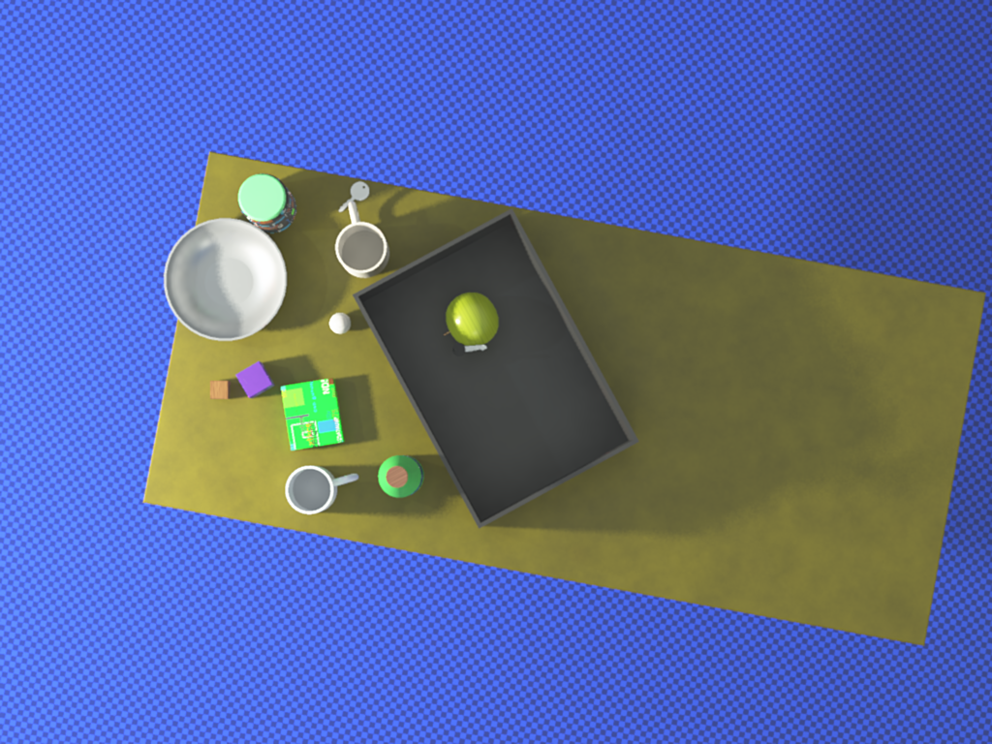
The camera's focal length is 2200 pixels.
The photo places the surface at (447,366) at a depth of 3.27 m.
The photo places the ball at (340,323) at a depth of 3.24 m.
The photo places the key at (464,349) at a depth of 3.21 m.
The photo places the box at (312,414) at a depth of 3.24 m.
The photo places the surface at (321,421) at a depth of 3.24 m.
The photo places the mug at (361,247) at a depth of 3.27 m.
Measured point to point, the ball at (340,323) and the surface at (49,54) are 1.16 m apart.
